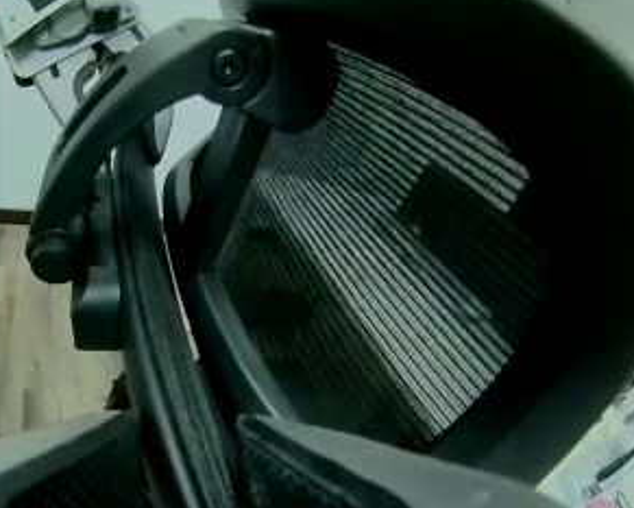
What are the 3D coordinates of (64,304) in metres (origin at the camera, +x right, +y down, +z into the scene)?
(-1.041, 0.228, 1.096)

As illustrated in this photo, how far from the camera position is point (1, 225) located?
1157mm

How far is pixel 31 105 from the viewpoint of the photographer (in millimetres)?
969

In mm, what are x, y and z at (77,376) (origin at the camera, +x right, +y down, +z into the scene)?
(-827, 465, 927)

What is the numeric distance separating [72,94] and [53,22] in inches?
2.17

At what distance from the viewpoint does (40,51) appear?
152mm

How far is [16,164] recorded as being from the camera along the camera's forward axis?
1055mm

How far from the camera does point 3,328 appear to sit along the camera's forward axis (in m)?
0.848

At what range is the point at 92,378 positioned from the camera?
95.9cm

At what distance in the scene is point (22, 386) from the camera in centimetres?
76.7

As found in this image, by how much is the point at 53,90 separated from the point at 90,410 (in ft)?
3.684

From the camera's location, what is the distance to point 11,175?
1065 mm

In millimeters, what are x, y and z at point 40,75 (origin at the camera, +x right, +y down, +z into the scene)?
(-186, -134, 159)

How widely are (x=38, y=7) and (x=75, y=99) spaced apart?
0.237 ft

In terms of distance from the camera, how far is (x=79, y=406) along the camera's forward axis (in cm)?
85.9
